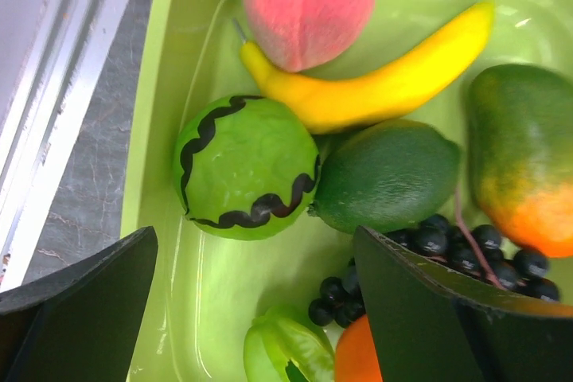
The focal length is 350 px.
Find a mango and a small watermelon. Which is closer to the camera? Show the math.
Mango: pixel (534, 151), depth ≈ 19.0 cm
Small watermelon: pixel (246, 167), depth ≈ 16.1 cm
Comparison: 16.1 < 19.0
Answer: small watermelon
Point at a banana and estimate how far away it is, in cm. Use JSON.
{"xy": [378, 76], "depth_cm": 20.1}
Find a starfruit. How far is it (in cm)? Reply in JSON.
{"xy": [290, 350], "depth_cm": 20.3}
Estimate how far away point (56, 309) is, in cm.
7.5
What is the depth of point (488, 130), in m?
0.206
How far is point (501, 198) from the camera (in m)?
0.204
